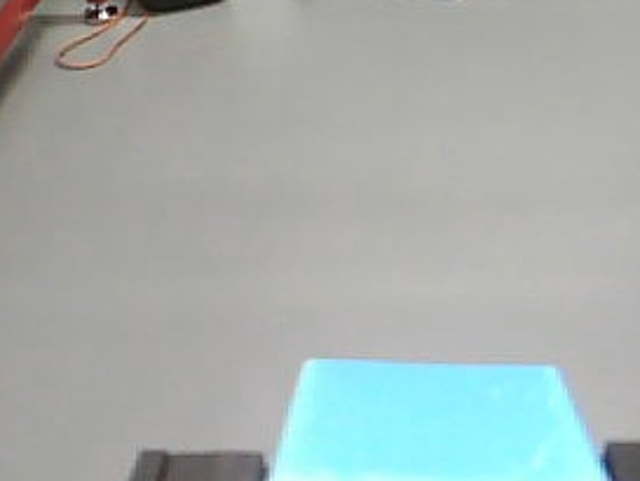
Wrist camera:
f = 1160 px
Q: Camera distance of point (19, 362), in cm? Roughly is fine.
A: 178 centimetres
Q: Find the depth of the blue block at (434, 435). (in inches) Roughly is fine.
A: 4 inches
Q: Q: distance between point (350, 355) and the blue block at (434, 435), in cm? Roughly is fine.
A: 163 centimetres
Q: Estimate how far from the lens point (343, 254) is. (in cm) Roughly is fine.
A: 191 centimetres
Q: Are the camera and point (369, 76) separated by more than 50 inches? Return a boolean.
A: true
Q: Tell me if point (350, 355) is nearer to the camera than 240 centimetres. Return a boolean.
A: true
